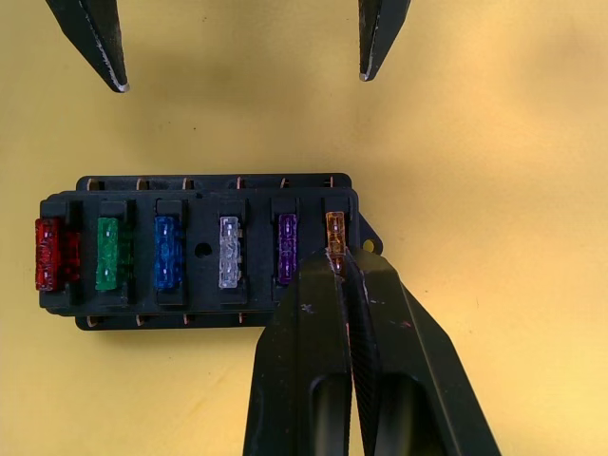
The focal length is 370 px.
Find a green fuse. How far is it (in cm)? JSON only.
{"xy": [115, 256], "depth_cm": 9.4}
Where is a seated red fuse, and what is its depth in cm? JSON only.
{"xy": [58, 256], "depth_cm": 9.4}
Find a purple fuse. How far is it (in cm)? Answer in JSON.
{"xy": [288, 220], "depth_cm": 10.1}
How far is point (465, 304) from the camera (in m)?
0.12
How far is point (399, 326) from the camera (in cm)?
6.5
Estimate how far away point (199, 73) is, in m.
0.13
